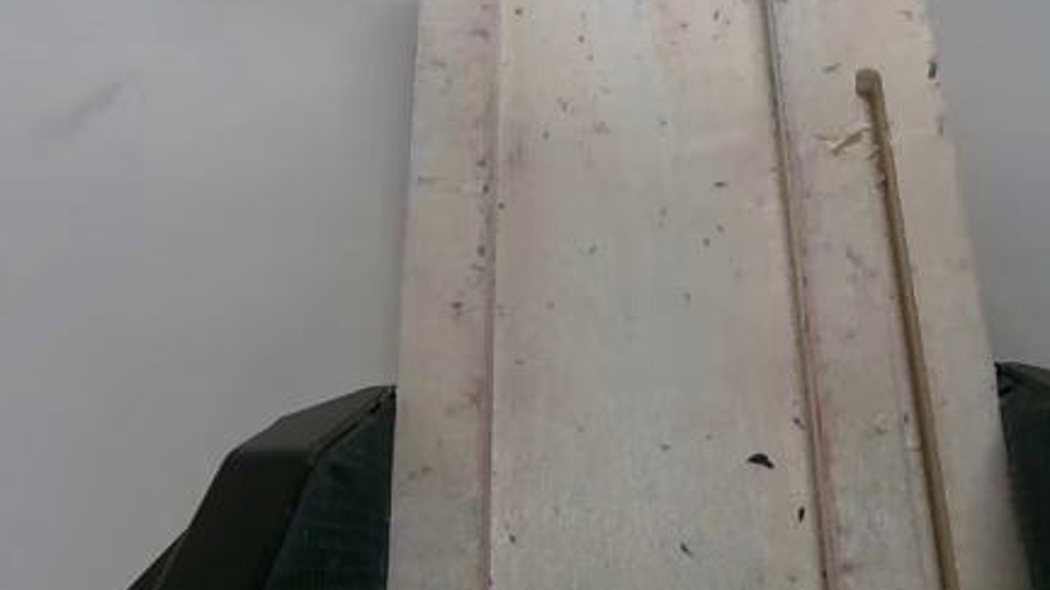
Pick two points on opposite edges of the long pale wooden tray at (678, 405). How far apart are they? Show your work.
True size ≈ 6.1 cm
Endpoints: (402, 405), (992, 405)
Apparent size = 992 - 402 = 590 px
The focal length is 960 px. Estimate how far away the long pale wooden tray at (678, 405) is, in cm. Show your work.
Distance = focal length * true size / apparent size = 960 * 6.1 / 590 = 9.9 cm
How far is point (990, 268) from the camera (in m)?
0.109
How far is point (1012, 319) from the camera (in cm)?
10.7
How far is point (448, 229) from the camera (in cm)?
10.8
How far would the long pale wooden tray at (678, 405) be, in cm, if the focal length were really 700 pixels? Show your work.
Distance = focal length * true size / apparent size = 700 * 6.1 / 590 = 7.2 cm
